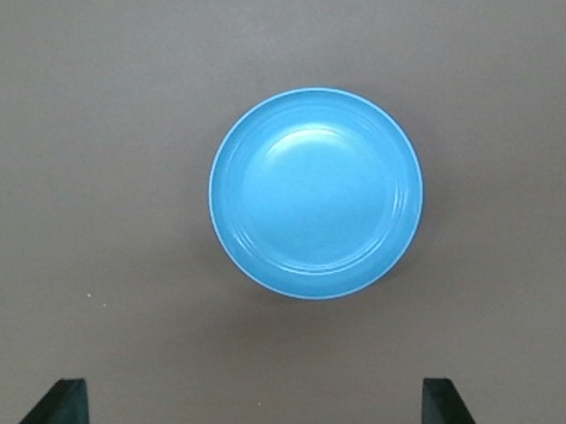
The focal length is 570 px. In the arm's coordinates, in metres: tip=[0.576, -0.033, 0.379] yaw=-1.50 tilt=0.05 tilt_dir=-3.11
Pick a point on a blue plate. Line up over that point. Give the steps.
Blue plate: at (316, 193)
Spot straight below the gripper: (282, 187)
Error right in the image ≈ 0.033 m
Error up in the image ≈ -0.006 m
Image right, in the arm's axes = (cos(yaw), sin(yaw)) = (cos(-1.50), sin(-1.50)) = (0.071, -0.997)
Image up, in the arm's axes = (-sin(yaw), cos(yaw)) = (0.997, 0.071)
Move = error right × image right + error up × image up = 0.033 × (0.071, -0.997) + (-0.006) × (0.997, 0.071) = (-0.004, -0.033) m
New position = tip + move = (0.576, -0.033) + (-0.004, -0.033) = (0.572, -0.066) m
Length of the move = √((-0.004)² + (-0.033)²) = 0.033 m
Lined up before the move (within 0.02 m)? 0.033 ≥ 0.02, so no
